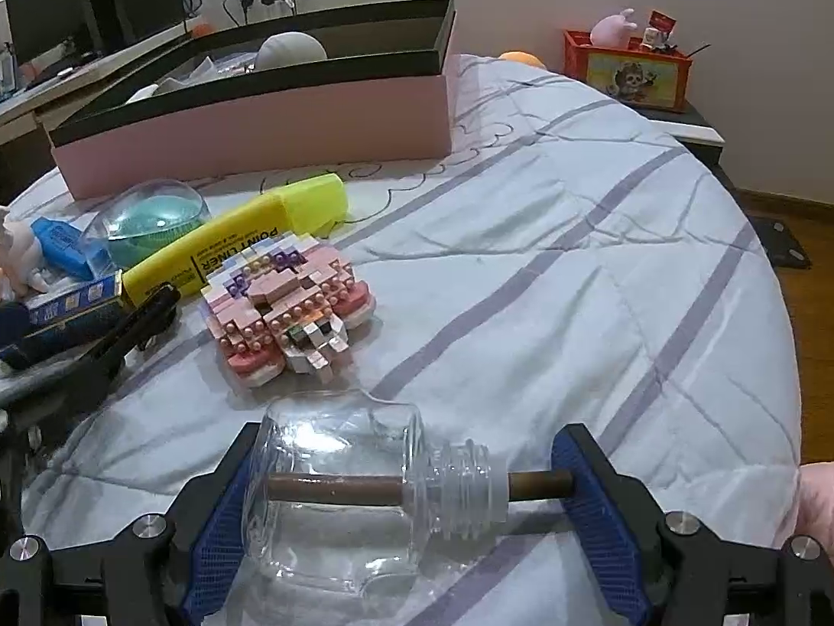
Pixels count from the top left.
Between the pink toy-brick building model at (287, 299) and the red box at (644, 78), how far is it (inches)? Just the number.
48.3

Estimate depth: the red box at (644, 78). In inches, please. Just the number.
39.4

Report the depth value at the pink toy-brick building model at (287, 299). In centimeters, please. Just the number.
13.9

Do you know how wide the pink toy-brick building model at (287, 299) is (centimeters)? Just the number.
4.8

